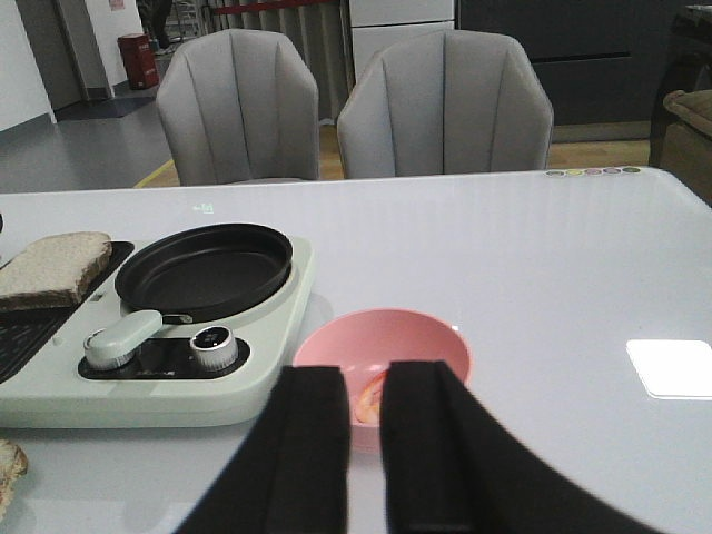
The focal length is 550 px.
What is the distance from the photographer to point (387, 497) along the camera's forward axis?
0.080 metres

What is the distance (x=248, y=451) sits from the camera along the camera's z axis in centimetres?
8.5

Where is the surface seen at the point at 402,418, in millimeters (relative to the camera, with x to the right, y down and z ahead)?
(8, 28, 94)

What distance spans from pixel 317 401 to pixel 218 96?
5.837 ft

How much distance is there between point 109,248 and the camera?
1.937 ft

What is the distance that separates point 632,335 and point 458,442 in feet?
1.582

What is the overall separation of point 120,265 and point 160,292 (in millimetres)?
87

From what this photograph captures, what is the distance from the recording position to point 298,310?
491 millimetres

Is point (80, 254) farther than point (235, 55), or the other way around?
point (235, 55)

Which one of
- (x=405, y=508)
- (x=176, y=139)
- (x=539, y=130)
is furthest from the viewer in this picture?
(x=176, y=139)

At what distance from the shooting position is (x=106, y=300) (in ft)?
1.685

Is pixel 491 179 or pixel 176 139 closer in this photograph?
pixel 491 179

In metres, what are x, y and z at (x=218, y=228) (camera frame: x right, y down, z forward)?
(-0.145, -0.027, 0.592)

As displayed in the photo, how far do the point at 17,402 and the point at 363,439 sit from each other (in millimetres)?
260

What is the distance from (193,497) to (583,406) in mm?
299

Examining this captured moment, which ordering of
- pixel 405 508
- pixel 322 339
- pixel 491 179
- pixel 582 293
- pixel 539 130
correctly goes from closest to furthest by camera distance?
pixel 405 508 → pixel 322 339 → pixel 582 293 → pixel 491 179 → pixel 539 130

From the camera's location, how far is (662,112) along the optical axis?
1.673 m

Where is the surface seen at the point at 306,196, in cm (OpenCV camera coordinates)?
(-7.4, -9.2, 87.0)

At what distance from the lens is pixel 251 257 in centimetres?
57.5

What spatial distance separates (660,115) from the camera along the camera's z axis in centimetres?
172.1

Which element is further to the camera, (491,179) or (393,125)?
(393,125)

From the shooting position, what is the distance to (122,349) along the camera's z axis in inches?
15.16

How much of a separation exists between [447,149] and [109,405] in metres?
1.083
